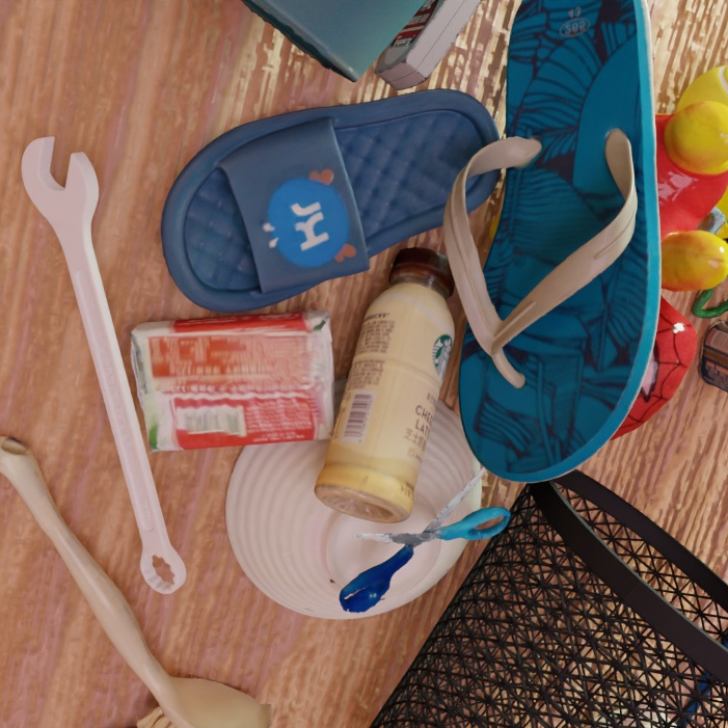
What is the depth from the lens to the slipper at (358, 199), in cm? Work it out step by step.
Edge pixels: (161, 246), (497, 135)
Physical span parallel to the image plane ≈ 20.4 cm
Apparent span = √((497 − 161)² + (246 − 135)²) = 354 px
Focal length ≈ 950 px
Distance from the camera = focal length × physical span ÷ apparent span = 950 × 20.4 ÷ 354 = 54.7 cm
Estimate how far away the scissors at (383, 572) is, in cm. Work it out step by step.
Edge pixels: (340, 606), (506, 509)
Physical span parallel to the image plane ≈ 11.1 cm
Apparent span = √((506 − 340)² + (606 − 509)²) = 192 px
Distance from the camera = focal length × physical span ÷ apparent span = 950 × 11.1 ÷ 192 = 54.9 cm
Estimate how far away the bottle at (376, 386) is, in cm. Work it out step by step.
Edge pixels: (424, 249), (358, 518)
Physical span parallel to the image plane ≈ 16.4 cm
Apparent span = √((424 − 358)² + (518 − 249)²) = 277 px
Distance from the camera = focal length × physical span ÷ apparent span = 950 × 16.4 ÷ 277 = 56.2 cm
